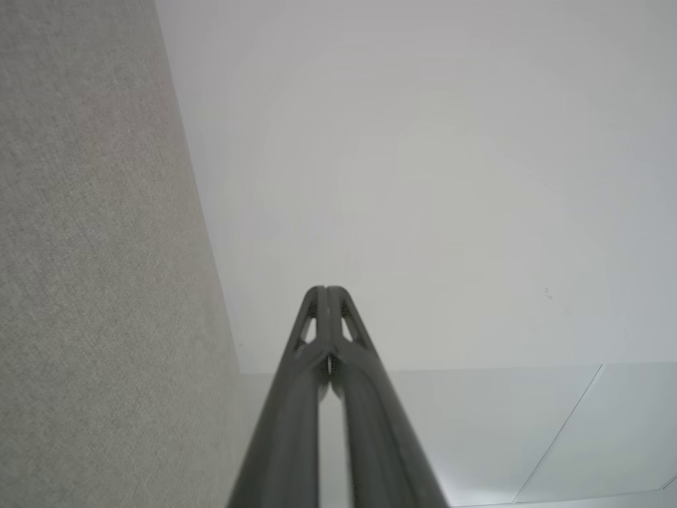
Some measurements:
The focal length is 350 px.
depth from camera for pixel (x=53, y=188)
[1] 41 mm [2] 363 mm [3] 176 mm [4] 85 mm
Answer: 3
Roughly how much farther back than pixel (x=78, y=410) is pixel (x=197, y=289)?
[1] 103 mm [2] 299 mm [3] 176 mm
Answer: 3
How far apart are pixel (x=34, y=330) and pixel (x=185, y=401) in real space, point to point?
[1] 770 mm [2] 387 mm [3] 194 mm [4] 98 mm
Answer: 3
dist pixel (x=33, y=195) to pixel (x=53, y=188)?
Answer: 14 mm.
